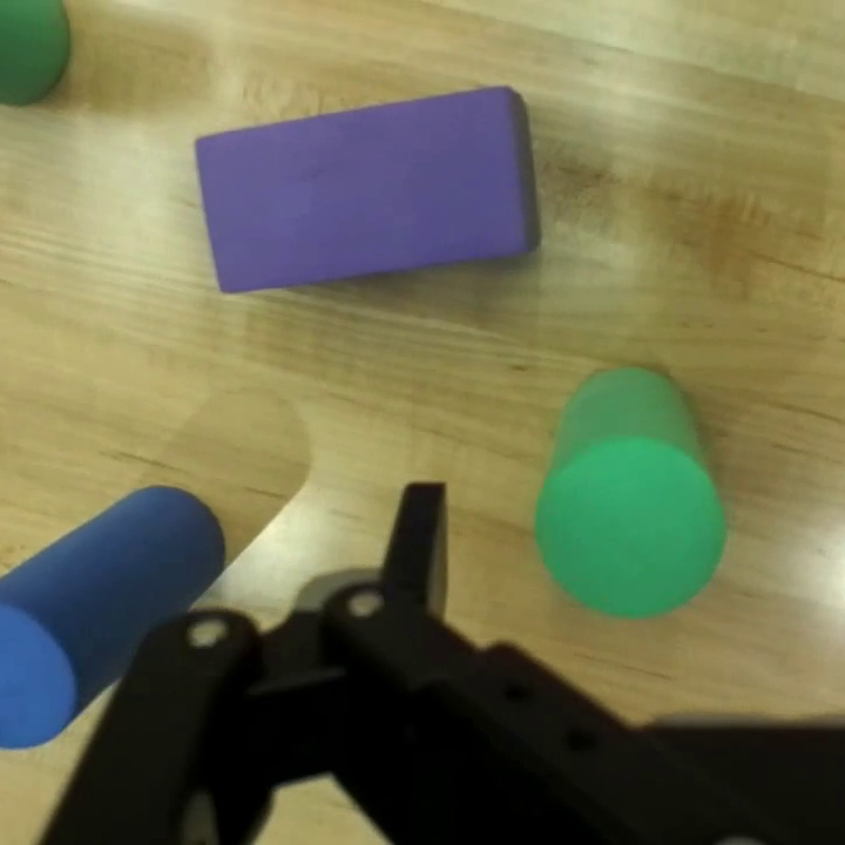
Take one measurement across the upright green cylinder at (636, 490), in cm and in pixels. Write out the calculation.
Actual size ≈ 3.6 cm
Edges: (533, 524), (706, 468)
Size in pixels = √((706 - 533)² + (524 - 468)²) = 182 px
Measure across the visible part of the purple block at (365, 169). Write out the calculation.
Actual size ≈ 3.6 cm
Edges: (357, 109), (381, 273)
Size in pixels = √((381 - 357)² + (273 - 109)²) = 166 px
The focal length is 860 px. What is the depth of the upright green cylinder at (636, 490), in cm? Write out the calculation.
Distance = focal length · actual size / size in pixels = 860 · 3.6 / 182 = 17.0 cm
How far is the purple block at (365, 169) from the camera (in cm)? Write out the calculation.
Distance = focal length · actual size / size in pixels = 860 · 3.6 / 166 = 18.7 cm
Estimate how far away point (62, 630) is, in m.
0.199
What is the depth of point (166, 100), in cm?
23.7
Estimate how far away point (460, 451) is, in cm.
25.5
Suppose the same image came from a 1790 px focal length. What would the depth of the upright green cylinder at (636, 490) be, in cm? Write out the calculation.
Distance = focal length · actual size / size in pixels = 1790 · 3.6 / 182 = 35.4 cm
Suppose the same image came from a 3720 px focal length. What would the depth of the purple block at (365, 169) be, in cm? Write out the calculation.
Distance = focal length · actual size / size in pixels = 3720 · 3.6 / 166 = 80.7 cm
